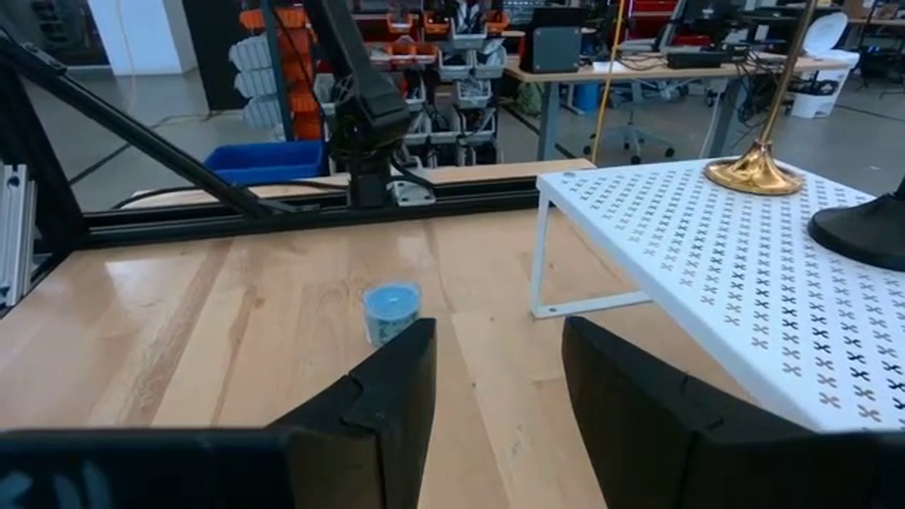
> Hit the black holder located at (859, 231) sideways toward the nearest side edge of the frame. Which way is that, left or right?
A: right
B: left
A
> If the gripper shifted slightly right, as seen from its camera, would its distance to the blue cup located at (390, 299) become smaller or larger?
A: smaller
B: larger
B
> Which side of the image centre has room free of the black holder located at (859, 231), left or right?
A: right
B: left
B
